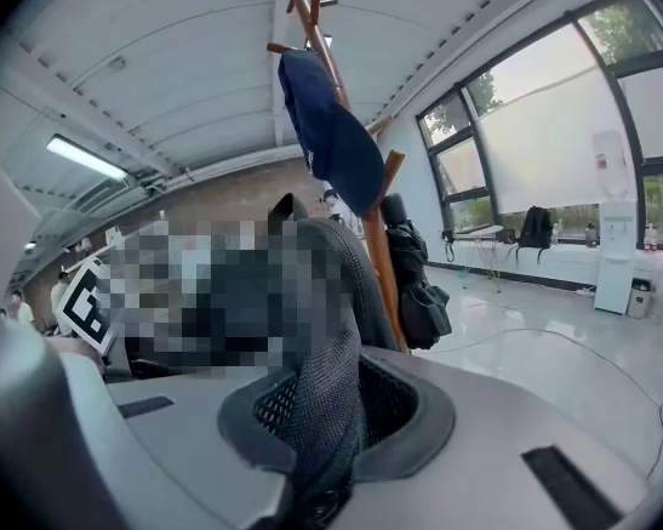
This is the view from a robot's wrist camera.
Depth to the point at [251, 200], please.
A) 9.5 ft B) 16.0 ft
A)
depth of the point at [423, 158]
A) 7.9 ft B) 17.1 ft
A)
The point at [324, 166] closer than the point at [483, 120]?
A) No B) Yes
B)
Between the point at [489, 246] and the point at [424, 141], which is further from where the shot was taken?
A) the point at [489, 246] B) the point at [424, 141]
B)
At what distance from the camera does the point at [376, 161] appear?
A) 0.6 ft B) 2.0 ft C) 1.1 ft
A)
